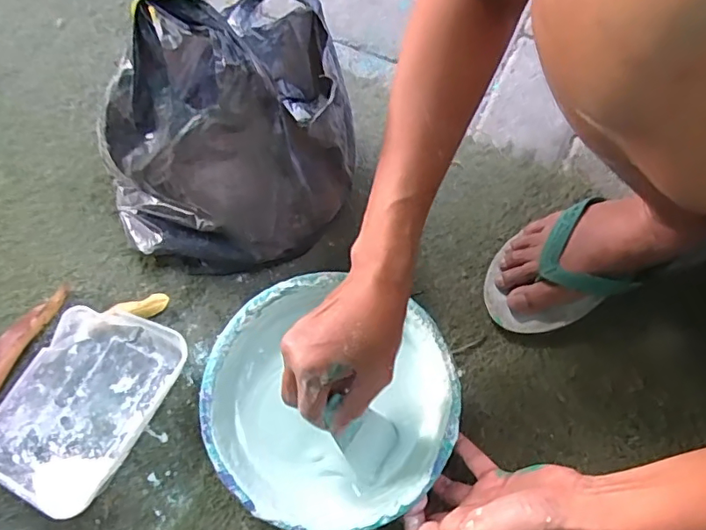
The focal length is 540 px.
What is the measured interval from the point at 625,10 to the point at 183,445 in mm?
456

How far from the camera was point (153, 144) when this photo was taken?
1.485 feet

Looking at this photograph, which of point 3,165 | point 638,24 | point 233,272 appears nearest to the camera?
point 638,24

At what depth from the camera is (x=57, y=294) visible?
531mm

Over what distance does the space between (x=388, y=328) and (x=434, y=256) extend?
19.4cm

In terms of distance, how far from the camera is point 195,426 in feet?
1.607

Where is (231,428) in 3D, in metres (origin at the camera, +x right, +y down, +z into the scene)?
(-0.095, 0.130, 0.427)

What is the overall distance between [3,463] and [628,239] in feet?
1.895

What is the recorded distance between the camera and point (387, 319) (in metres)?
0.363

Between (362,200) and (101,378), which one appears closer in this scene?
(101,378)

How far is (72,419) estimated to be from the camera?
1.614 feet

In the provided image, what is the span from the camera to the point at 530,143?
1.975 feet

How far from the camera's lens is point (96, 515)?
455mm

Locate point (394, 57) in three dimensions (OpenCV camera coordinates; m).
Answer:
(0.050, -0.248, 0.663)

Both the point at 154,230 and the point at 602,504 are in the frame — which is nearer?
the point at 602,504

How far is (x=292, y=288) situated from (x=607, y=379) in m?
0.300

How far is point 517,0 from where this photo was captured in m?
0.356

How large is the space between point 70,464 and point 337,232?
31.7 centimetres

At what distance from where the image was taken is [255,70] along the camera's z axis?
37.7 cm

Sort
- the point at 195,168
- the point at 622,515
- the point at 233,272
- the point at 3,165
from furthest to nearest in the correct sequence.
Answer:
the point at 3,165 → the point at 233,272 → the point at 195,168 → the point at 622,515

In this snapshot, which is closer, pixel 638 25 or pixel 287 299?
pixel 638 25

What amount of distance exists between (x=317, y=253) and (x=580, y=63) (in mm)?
373

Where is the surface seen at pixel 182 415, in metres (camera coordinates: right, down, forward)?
(-0.154, 0.137, 0.492)
